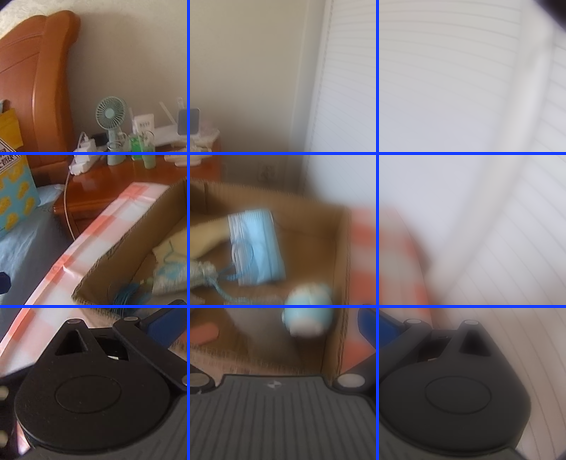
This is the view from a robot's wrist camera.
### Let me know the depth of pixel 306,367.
23.5 centimeters.

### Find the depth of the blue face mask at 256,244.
30.1 centimeters.

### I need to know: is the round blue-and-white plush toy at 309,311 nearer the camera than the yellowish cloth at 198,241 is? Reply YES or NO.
YES.

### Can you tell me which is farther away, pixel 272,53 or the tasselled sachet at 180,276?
Pixel 272,53.

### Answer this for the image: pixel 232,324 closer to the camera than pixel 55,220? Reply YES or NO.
YES.

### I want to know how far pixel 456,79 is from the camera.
27.3 centimeters.

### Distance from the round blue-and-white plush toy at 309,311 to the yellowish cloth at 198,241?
18.0 centimeters.

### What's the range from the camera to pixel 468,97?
26.1 centimeters.

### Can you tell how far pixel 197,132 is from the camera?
66.5 centimeters.

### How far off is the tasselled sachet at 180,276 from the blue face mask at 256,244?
9.3 centimeters.

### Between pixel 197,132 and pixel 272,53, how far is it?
41.3 centimeters.

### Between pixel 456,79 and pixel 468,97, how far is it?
4.1 centimeters.

